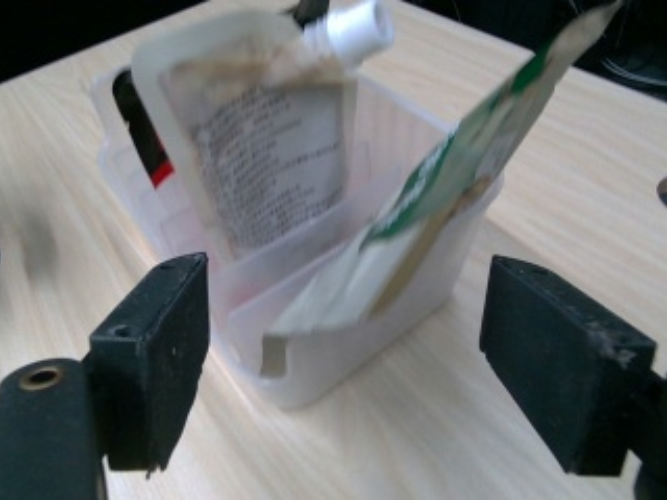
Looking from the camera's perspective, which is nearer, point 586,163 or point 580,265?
point 580,265

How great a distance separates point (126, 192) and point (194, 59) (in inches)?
5.54

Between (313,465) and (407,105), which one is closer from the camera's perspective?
(313,465)

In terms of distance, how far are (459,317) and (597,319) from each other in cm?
19.1

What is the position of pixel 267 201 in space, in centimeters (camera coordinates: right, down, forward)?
(-3.1, -2.3, 21.0)

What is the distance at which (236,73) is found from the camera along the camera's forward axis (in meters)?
0.17

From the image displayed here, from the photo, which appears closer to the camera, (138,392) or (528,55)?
(138,392)

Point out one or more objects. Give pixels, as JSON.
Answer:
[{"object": "clear bin", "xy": [361, 355]}, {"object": "green-and-white pouch", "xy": [445, 176]}]

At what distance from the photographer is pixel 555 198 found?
1.032ft

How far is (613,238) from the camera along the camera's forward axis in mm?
291

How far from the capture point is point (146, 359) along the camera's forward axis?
6.4cm

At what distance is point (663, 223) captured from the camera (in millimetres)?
296

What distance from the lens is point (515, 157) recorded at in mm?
342

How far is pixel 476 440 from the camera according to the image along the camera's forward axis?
220 mm

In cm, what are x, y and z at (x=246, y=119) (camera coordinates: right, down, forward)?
(-3.5, -5.3, 18.3)

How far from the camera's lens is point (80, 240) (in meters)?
0.32

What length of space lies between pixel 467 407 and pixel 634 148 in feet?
0.79

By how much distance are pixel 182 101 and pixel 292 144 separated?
5.8 cm
